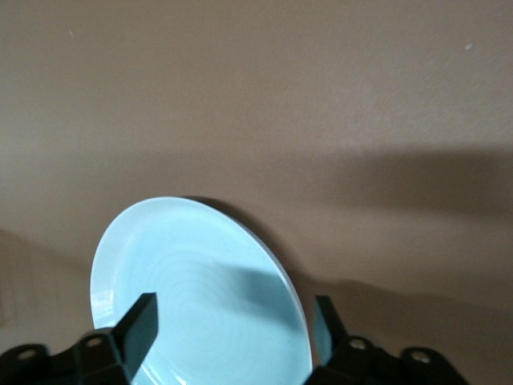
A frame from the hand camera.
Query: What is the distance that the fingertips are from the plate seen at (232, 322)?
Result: 4.7 centimeters
